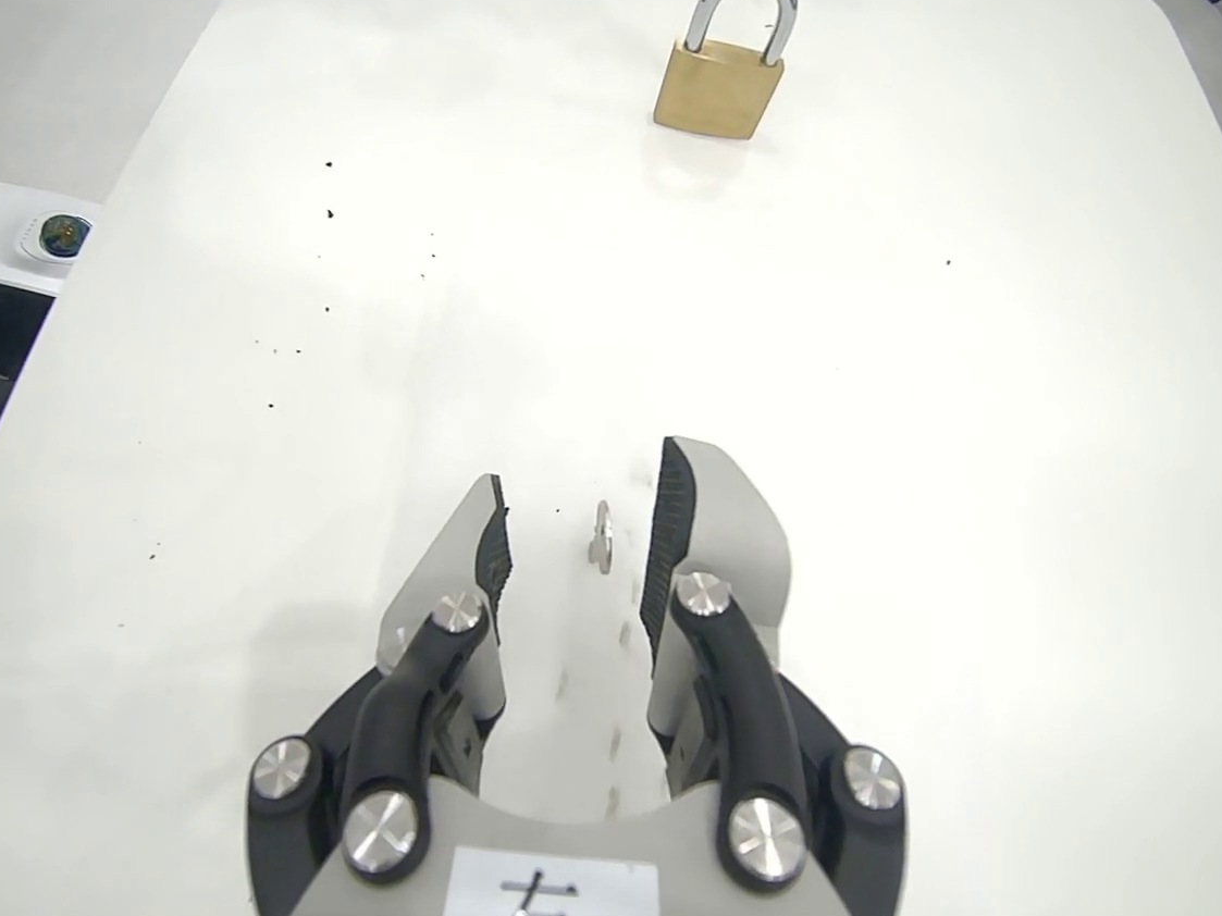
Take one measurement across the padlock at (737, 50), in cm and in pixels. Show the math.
True size ≈ 3.9 cm
Endpoints: (685, 34), (782, 64)
Apparent size = sqrt((782 - 685)^2 + (64 - 34)^2) = 102 px
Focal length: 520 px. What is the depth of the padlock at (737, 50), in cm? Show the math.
Depth = focal length * true size / apparent size = 520 * 3.9 / 102 = 19.9 cm
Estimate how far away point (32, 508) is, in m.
0.15
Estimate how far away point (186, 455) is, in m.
0.16
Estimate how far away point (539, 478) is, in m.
0.17
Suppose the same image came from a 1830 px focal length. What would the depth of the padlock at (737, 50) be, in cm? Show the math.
Depth = focal length * true size / apparent size = 1830 * 3.9 / 102 = 70.0 cm
